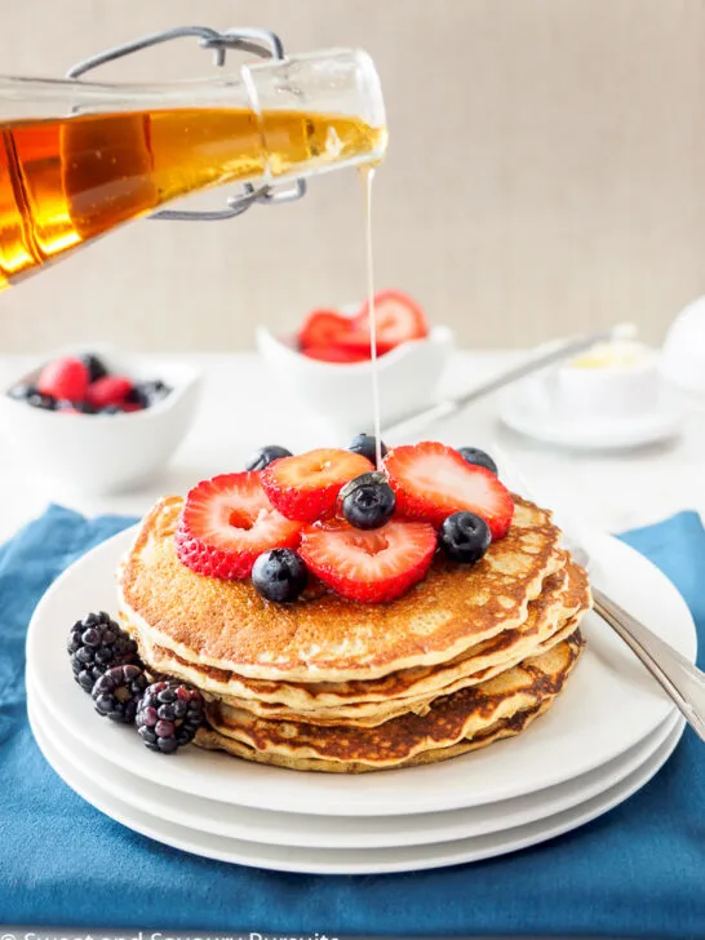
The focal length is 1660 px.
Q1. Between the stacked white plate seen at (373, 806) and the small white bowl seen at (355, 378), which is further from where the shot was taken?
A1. the small white bowl

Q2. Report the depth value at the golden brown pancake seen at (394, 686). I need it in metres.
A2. about 0.519 m

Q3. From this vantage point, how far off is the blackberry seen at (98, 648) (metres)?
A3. about 0.552 m

